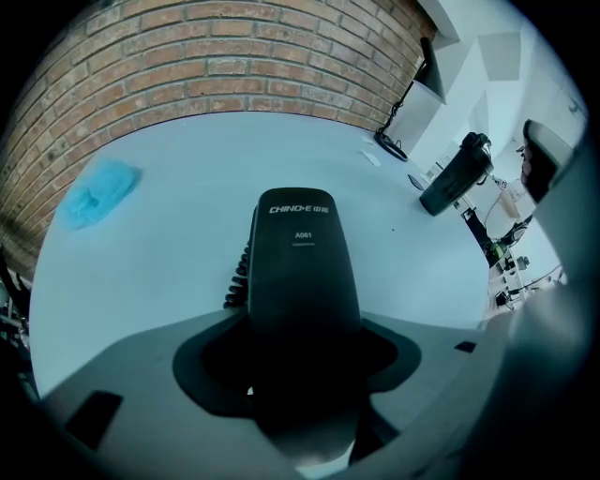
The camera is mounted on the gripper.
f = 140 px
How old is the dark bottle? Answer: The photo can't tell.
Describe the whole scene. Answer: A black handset with a coiled cord sits in front of the camera, above a white table. A crumpled light-blue item lies on the left of the table and a dark bottle stands on the right. A brick wall is behind the table, with a cluttered white room off to the right.
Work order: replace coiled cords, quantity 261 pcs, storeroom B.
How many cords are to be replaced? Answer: 261 pcs
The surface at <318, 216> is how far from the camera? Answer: 10 cm
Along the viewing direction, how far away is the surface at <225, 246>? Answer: 13 cm
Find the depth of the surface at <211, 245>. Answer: 12 cm
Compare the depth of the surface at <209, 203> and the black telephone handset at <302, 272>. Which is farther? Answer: the surface at <209, 203>
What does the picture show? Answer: A fisheye view of a black telephone handset held by a gripper over a white table beside a brick wall.
